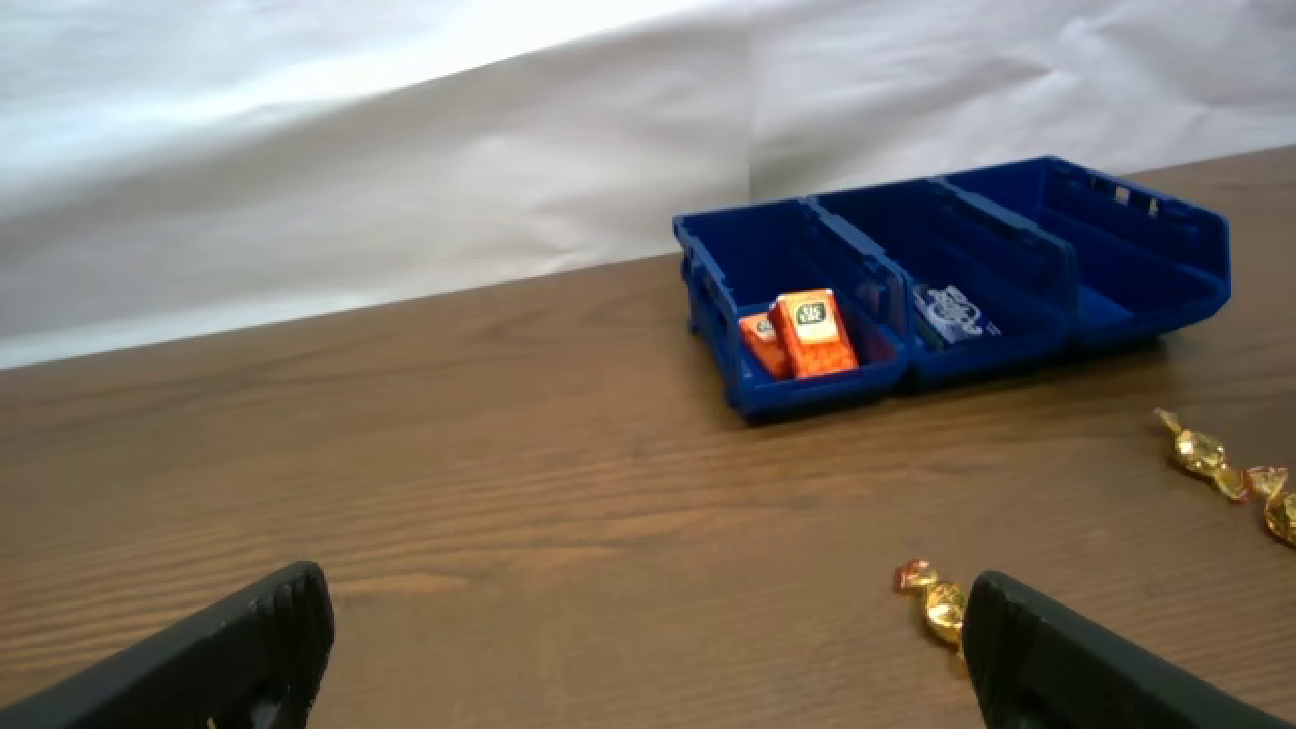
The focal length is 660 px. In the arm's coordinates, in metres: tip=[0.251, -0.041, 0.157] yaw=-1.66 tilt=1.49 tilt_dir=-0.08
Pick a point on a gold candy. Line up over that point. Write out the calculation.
Gold candy: pixel (1199, 452)
Going straight down, the gripper lands: below the image
Error right in the image ≈ 0.252 m
Error up in the image ≈ 0.205 m
Image right, in the arm's axes = (cos(yaw), sin(yaw)) = (cos(-1.66), sin(-1.66)) = (-0.089, -0.996)
Image up, in the arm's axes = (-sin(yaw), cos(yaw)) = (0.996, -0.089)
Move = error right × image right + error up × image up = 0.252 × (-0.089, -0.996) + 0.205 × (0.996, -0.089) = (0.182, -0.269) m
Target = tip + move = (0.251, -0.041) + (0.182, -0.269) = (0.433, -0.310) m
Distance to move = √(0.182² + (-0.269)²) = 0.325 m
Lined up to begin with (within 0.02 m)? 0.325 ≥ 0.02, so no
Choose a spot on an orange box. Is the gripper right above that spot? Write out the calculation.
Orange box: pixel (806, 320)
Going straight down, the gripper lands: below the image
Error right in the image ≈ 0.074 m
Error up in the image ≈ 0.294 m
Image right, in the arm's axes = (cos(yaw), sin(yaw)) = (cos(-1.66), sin(-1.66)) = (-0.089, -0.996)
Image up, in the arm's axes = (-sin(yaw), cos(yaw)) = (0.996, -0.089)
Move = error right × image right + error up × image up = 0.074 × (-0.089, -0.996) + 0.294 × (0.996, -0.089) = (0.286, -0.100) m
Target = tip + move = (0.251, -0.041) + (0.286, -0.100) = (0.537, -0.141) m
Distance to move = √(0.286² + (-0.100)²) = 0.303 m
Lined up (within 0.02 m)? 0.303 ≥ 0.02, so no
